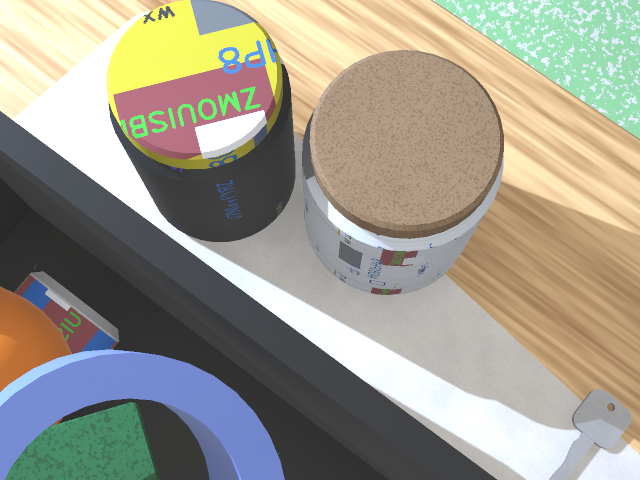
distance from camera to the jar seen at 205,117: 35.9cm
the surface at 8,238 z distance from camera: 46.6cm
more distant of the surface at 139,158 / the key seen at 594,428: the key seen at 594,428
